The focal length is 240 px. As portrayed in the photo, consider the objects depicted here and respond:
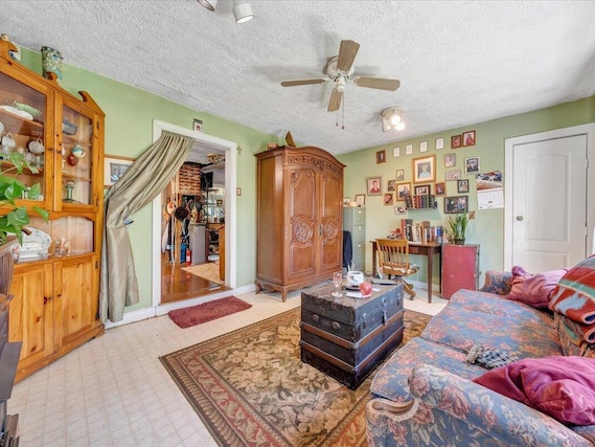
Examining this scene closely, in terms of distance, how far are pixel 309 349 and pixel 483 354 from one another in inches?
43.9

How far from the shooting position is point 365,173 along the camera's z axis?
4569 millimetres

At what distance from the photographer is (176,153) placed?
299 cm

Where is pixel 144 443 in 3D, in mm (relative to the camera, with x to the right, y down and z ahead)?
(-762, 1110, 1286)

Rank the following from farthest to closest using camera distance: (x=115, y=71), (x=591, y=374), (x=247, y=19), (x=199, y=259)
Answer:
(x=199, y=259) → (x=115, y=71) → (x=247, y=19) → (x=591, y=374)

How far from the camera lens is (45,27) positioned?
194 centimetres

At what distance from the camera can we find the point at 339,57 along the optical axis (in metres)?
1.78

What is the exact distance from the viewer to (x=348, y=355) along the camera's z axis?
160cm

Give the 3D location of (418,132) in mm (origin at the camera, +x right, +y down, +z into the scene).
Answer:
(1906, -1413, 3682)

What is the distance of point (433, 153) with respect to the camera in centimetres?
368

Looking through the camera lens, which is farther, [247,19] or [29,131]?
[29,131]

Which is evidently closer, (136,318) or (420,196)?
(136,318)

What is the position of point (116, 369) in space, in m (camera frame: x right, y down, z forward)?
(-1.33, 1.08, 1.90)

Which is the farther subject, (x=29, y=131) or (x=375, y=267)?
(x=375, y=267)

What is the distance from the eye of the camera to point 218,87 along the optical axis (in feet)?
8.67

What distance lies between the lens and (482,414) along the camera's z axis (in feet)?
1.94

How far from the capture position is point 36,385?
1.72 m

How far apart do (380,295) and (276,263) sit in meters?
1.82

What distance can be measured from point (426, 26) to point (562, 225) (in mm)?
2879

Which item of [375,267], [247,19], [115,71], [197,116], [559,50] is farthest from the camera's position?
[375,267]

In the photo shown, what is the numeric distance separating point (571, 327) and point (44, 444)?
274 centimetres

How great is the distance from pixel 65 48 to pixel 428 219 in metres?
4.53

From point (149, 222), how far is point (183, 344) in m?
1.43
